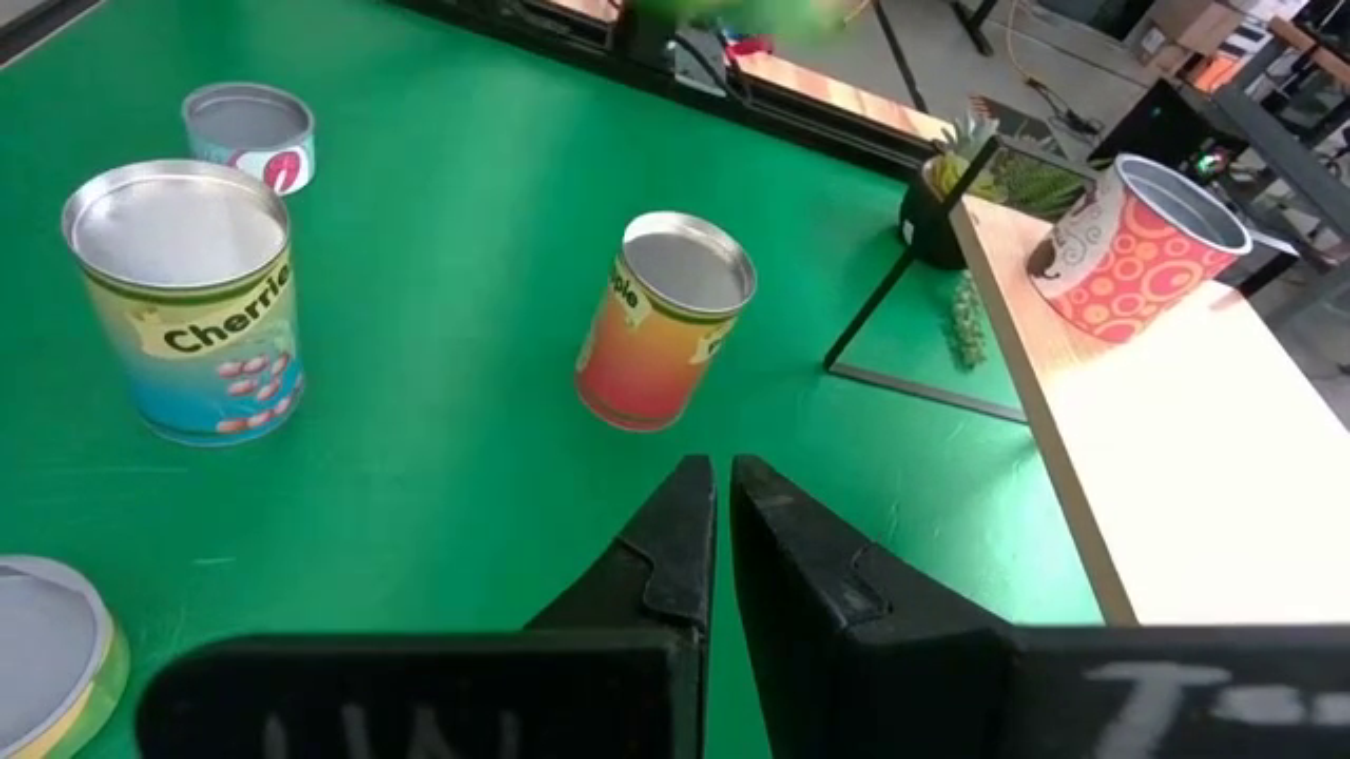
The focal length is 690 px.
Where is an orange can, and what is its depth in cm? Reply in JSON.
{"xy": [665, 317], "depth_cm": 31.3}
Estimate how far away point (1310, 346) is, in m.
2.80
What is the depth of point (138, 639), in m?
0.24
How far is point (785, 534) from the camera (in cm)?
7.8
